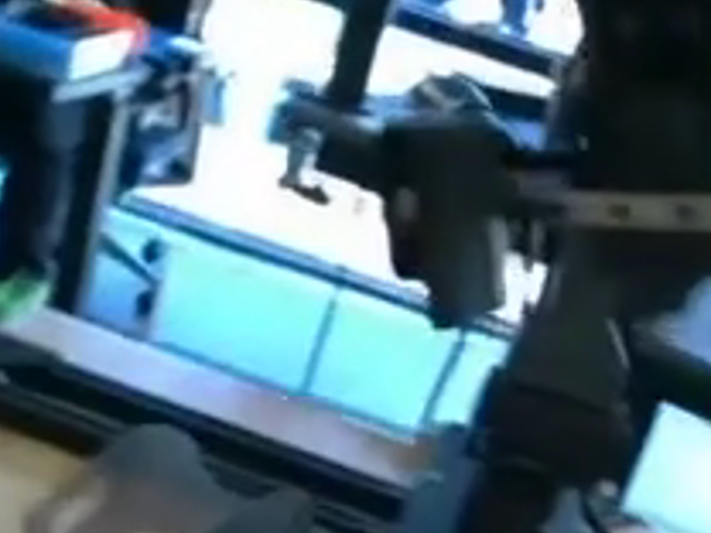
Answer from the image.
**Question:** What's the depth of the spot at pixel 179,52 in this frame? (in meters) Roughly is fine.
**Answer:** About 2.53m

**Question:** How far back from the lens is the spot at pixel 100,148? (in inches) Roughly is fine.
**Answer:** About 94in

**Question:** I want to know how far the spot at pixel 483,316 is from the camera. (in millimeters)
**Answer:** About 362mm

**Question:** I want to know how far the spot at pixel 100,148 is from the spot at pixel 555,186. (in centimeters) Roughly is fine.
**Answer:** About 211cm

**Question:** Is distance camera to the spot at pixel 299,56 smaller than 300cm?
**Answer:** No

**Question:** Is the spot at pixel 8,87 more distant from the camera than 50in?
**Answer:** Yes

